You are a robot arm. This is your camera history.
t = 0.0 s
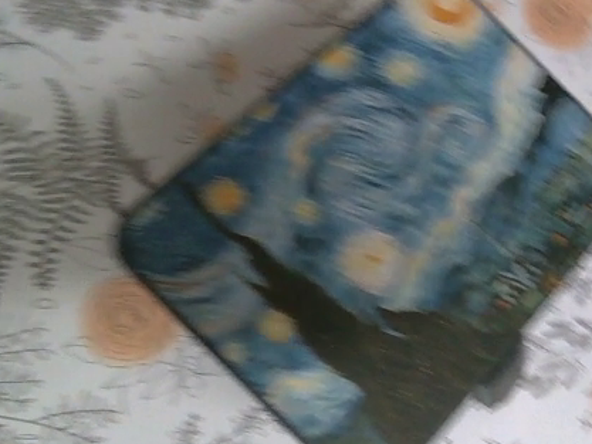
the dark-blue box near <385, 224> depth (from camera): 19.7 centimetres.
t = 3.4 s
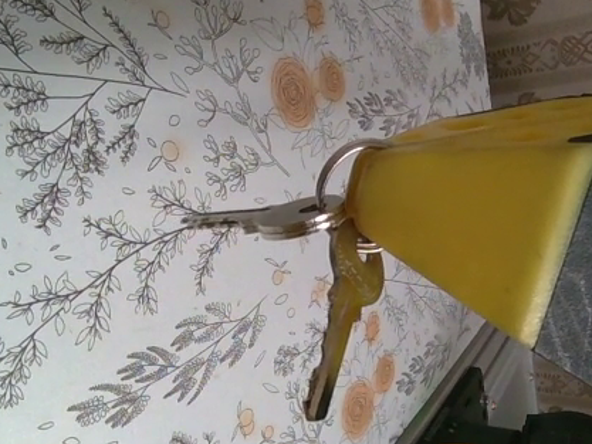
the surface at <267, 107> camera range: 29.8 centimetres.
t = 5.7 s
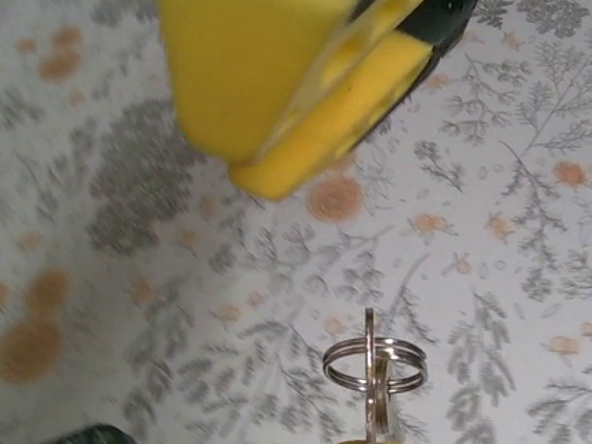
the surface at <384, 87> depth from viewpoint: 14.8 centimetres.
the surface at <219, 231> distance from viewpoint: 39.0 centimetres.
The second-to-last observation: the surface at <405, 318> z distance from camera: 41.2 centimetres.
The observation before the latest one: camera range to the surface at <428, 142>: 10.0 centimetres.
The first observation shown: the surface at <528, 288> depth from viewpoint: 19.6 centimetres.
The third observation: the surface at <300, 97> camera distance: 9.8 centimetres.
